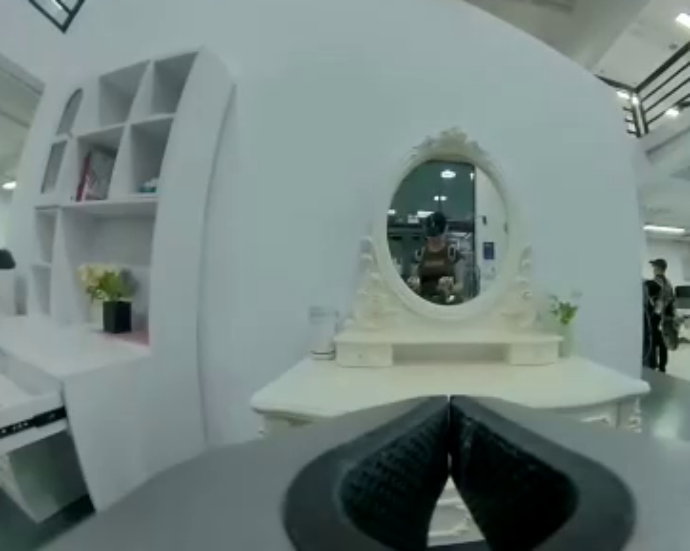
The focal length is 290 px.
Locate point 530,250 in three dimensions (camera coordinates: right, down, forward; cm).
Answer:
(66.8, -8.5, 88.9)

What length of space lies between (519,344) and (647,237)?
5.991m

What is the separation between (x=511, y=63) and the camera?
941 millimetres

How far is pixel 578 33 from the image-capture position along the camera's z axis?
2940mm

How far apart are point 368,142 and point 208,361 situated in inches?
42.08

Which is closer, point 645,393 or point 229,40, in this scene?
point 645,393

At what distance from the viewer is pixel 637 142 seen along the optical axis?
79.91 inches

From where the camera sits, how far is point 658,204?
2.808 metres

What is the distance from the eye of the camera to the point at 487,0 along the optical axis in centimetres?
329.7

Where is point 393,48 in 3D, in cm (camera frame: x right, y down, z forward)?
(14.9, -101.1, 106.0)

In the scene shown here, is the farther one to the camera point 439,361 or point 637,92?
point 637,92

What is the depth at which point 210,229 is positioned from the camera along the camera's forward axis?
1.194 m

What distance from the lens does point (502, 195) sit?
92.0 centimetres

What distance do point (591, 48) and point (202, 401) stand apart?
6.683 metres

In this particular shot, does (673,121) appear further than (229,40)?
Yes

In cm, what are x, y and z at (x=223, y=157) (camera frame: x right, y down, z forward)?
(-53.8, -48.5, 120.5)

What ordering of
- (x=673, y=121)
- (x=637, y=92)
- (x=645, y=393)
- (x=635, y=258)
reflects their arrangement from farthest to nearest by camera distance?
1. (x=637, y=92)
2. (x=673, y=121)
3. (x=635, y=258)
4. (x=645, y=393)

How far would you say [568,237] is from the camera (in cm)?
85.9

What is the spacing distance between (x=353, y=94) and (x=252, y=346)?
107.3 cm

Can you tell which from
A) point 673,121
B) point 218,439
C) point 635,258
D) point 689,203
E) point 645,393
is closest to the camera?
point 645,393

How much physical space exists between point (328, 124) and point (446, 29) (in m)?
0.749

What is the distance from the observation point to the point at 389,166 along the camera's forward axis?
1.030 m

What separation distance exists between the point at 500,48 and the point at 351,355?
1.459 m
